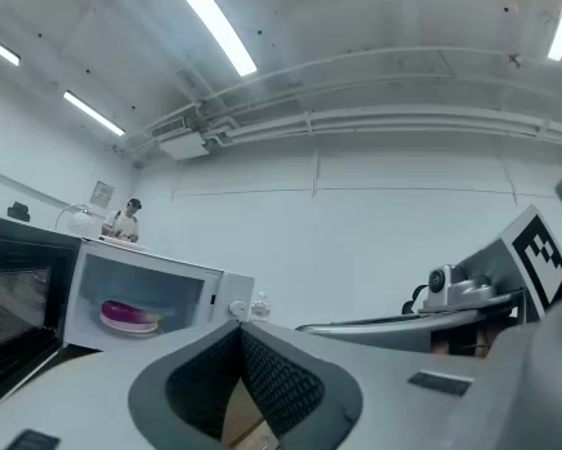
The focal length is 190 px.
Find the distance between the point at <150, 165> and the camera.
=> 12.5ft
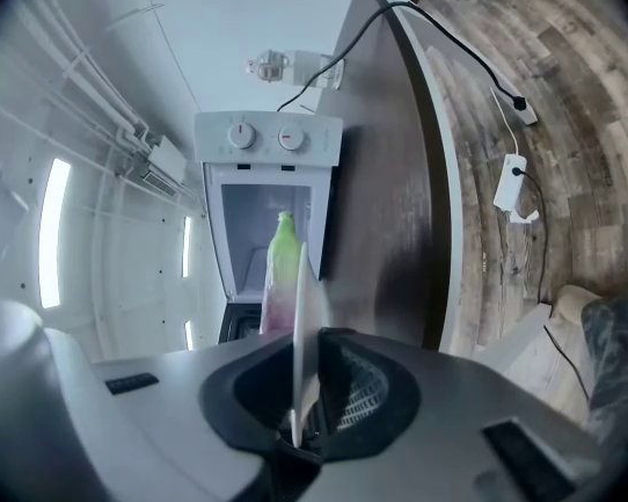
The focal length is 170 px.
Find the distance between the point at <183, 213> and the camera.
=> 11.4ft
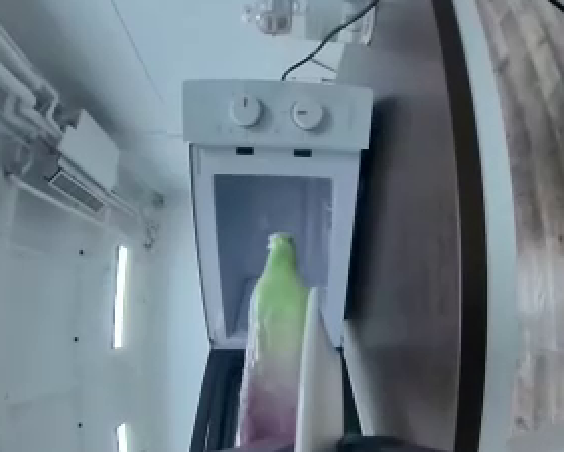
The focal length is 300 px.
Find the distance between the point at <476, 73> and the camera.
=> 0.7ft
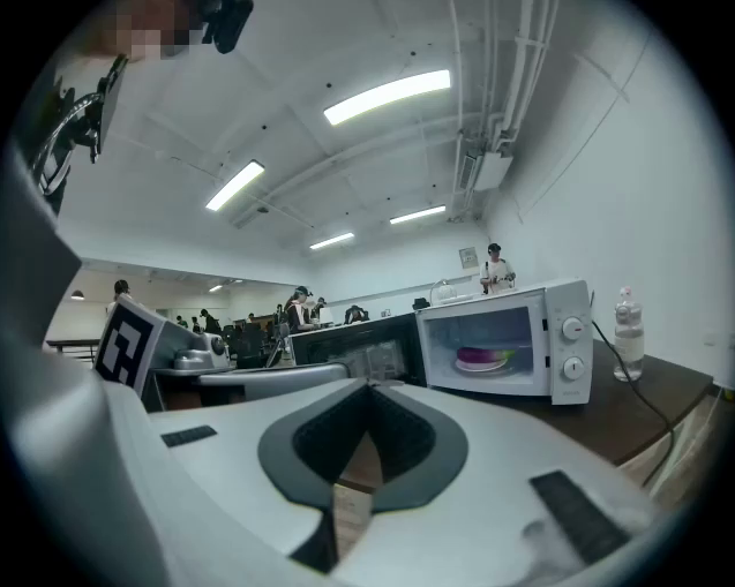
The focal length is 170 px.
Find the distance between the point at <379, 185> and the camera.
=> 10.2ft
